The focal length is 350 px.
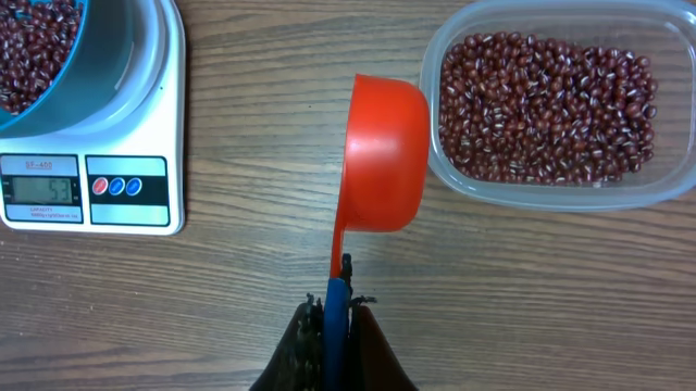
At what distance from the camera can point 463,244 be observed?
0.27m

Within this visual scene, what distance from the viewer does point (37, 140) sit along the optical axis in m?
0.28

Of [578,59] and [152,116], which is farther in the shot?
[152,116]

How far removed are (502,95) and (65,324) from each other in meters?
0.39

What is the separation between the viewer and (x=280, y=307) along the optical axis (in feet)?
0.93

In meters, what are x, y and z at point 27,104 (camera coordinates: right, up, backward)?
(-0.224, 0.063, -0.248)

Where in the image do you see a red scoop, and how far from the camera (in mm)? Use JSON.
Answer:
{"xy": [383, 153], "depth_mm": 112}

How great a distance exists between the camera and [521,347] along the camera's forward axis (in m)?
0.27

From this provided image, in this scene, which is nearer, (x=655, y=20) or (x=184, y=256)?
(x=655, y=20)

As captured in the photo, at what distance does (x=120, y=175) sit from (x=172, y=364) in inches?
6.33

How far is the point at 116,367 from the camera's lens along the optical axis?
11.66 inches

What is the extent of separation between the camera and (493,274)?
269 mm

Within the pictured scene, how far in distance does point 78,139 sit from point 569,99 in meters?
0.36

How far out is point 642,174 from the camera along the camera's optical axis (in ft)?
0.71

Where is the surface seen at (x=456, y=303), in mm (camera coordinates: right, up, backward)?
(86, -85, -272)

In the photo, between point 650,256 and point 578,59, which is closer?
point 578,59

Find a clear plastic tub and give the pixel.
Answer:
(544, 196)

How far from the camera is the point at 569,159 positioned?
0.770 feet

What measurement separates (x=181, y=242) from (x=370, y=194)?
0.23 metres
